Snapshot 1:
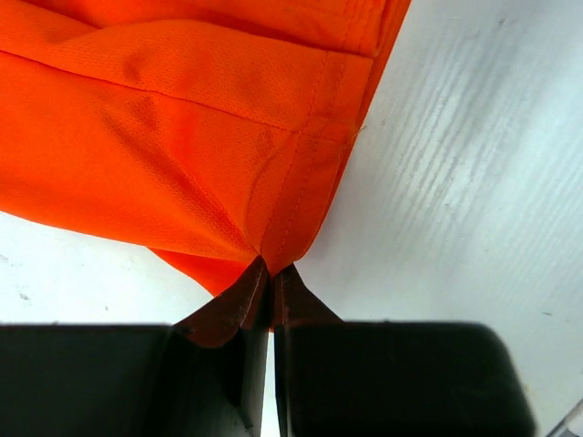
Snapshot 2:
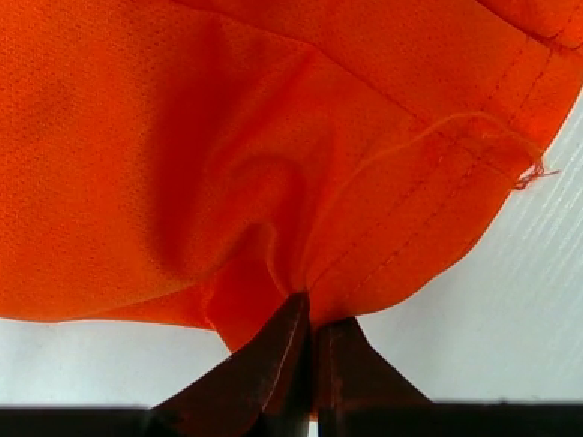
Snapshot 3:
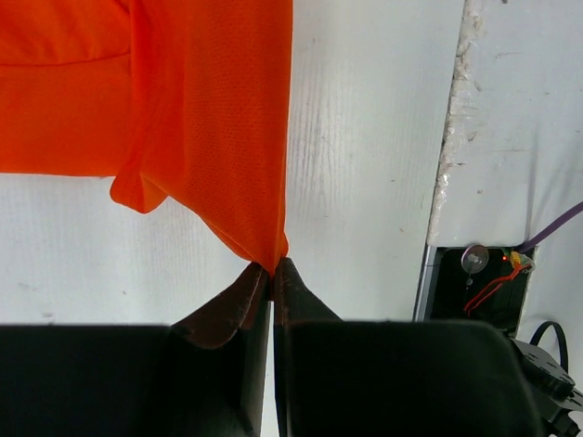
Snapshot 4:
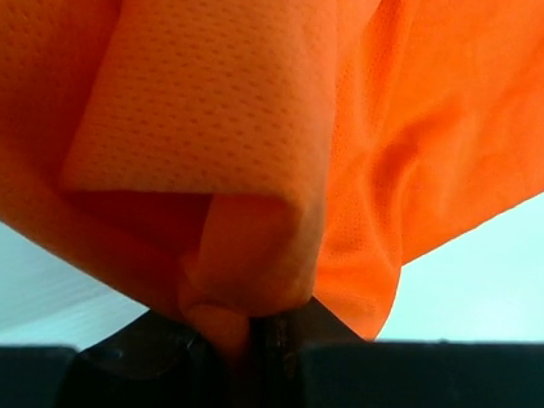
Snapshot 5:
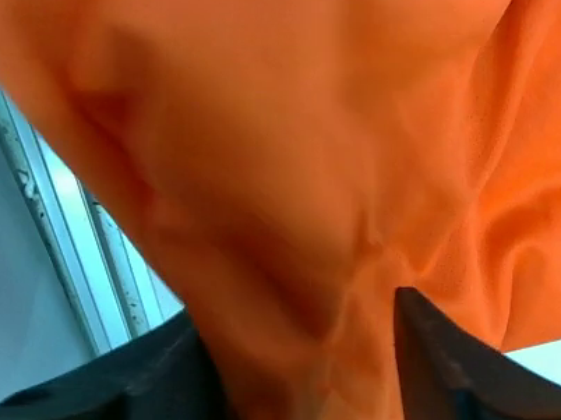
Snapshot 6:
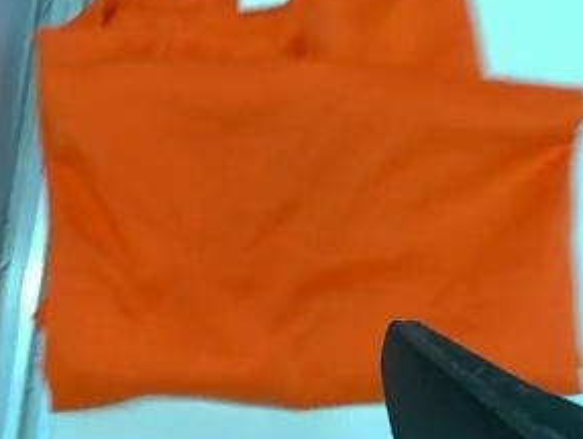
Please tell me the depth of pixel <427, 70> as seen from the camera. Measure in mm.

399 millimetres

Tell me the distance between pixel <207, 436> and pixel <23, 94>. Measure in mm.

215 millimetres

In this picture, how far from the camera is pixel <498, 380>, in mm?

112 millimetres

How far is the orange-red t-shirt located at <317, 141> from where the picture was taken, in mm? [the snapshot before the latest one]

138 millimetres

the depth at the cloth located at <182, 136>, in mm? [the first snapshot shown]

162 millimetres

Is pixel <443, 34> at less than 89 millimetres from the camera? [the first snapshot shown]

no

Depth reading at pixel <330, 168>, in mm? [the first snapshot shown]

156 millimetres

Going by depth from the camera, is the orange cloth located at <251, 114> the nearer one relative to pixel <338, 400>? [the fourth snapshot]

no

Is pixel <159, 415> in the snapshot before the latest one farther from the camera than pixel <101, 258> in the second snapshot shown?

no

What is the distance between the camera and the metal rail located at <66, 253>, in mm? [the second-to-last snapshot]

230 millimetres

